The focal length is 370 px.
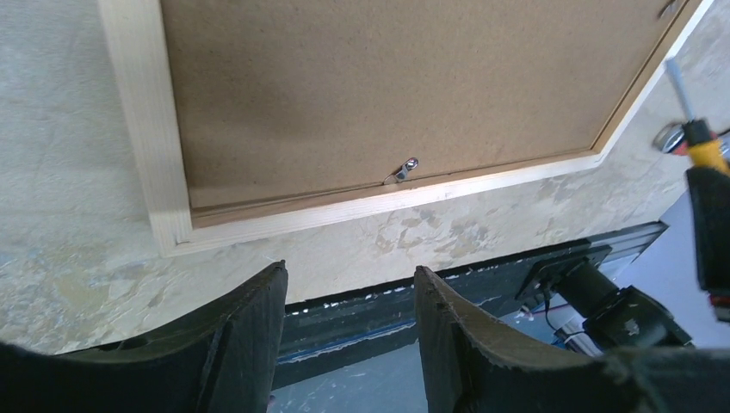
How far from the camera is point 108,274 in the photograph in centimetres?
17.5

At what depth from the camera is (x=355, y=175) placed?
19.4cm

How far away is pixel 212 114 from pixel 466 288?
13.53 inches

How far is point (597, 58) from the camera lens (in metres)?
0.23

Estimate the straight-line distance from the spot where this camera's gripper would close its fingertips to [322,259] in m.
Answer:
0.10

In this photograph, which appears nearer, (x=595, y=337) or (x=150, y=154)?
(x=150, y=154)

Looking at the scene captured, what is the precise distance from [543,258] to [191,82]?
45.9cm

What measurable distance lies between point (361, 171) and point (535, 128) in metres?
0.13

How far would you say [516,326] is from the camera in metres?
0.61

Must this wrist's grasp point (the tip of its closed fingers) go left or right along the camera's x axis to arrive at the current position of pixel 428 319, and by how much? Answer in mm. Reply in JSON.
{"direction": "right", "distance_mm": 25}

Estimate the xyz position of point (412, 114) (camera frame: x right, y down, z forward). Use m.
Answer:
(0.021, -0.048, 0.186)

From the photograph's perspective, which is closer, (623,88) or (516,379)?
(516,379)

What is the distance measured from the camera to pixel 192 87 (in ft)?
0.43

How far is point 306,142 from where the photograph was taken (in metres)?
0.17

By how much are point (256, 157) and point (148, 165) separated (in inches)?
1.67

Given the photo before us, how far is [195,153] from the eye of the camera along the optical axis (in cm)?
14.6

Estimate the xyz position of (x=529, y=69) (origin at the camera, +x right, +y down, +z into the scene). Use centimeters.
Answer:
(8.9, -7.9, 20.5)

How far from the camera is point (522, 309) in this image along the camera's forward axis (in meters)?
0.56

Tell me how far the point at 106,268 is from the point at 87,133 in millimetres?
72

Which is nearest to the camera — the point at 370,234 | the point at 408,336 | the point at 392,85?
the point at 392,85

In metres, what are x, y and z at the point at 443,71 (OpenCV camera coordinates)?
(0.035, -0.066, 0.177)

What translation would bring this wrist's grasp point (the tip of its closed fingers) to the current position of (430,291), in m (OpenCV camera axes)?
(0.026, 0.000, -0.036)

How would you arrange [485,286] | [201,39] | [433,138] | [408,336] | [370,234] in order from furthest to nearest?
[485,286] → [408,336] → [370,234] → [433,138] → [201,39]

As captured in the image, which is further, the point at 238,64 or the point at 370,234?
the point at 370,234

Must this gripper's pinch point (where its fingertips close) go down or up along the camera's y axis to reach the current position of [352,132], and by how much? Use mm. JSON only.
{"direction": "up", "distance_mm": 61}

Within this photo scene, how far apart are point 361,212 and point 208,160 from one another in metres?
0.08

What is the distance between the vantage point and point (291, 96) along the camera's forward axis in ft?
0.49
